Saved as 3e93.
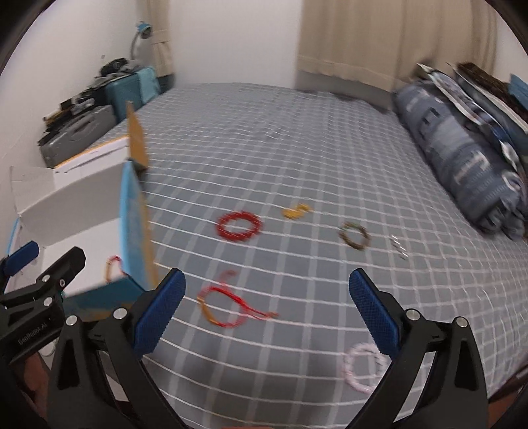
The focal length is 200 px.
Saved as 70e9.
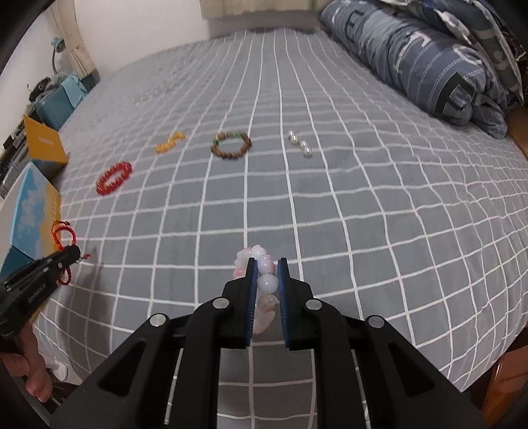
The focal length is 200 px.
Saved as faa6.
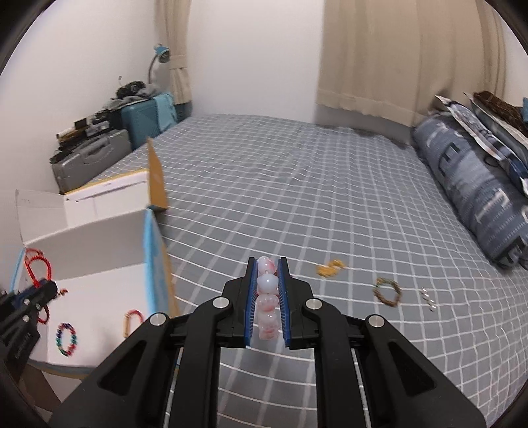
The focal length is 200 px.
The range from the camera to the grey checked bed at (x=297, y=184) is 62.5 centimetres.
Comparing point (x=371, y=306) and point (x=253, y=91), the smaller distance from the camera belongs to point (x=371, y=306).
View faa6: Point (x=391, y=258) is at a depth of 37.6 centimetres.
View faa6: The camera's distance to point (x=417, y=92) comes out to 66.5 centimetres.
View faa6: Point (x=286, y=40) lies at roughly 81.6 centimetres from the camera.
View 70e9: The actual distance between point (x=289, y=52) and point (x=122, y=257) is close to 83.3 centimetres.
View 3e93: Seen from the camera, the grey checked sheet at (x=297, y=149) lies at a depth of 60.6 centimetres.
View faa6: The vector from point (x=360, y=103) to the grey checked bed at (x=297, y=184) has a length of 62.0 centimetres.
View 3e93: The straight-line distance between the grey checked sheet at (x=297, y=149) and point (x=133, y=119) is 46.9 centimetres.
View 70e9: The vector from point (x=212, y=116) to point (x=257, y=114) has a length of 8.6 centimetres.
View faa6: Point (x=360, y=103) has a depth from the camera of 82.6 centimetres.
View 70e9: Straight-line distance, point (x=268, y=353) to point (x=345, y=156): 24.2 centimetres.
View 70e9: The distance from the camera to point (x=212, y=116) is 33.9 centimetres.
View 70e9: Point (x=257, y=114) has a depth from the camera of 32.7 centimetres.
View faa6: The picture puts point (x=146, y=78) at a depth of 98.3 centimetres.
